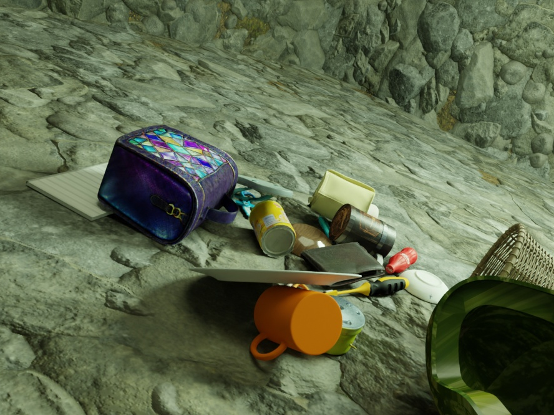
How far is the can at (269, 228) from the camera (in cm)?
103.8
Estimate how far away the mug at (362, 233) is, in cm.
111.5
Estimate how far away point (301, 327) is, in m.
0.697
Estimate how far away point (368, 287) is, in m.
0.974
